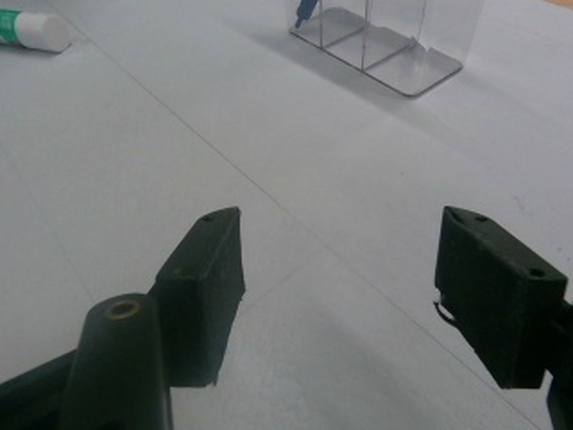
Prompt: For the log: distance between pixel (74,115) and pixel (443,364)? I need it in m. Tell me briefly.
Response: It's about 0.256m.

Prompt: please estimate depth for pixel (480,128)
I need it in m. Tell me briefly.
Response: Depth: 0.221m.

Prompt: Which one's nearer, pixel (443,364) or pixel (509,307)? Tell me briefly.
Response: Pixel (509,307), by the look of it.

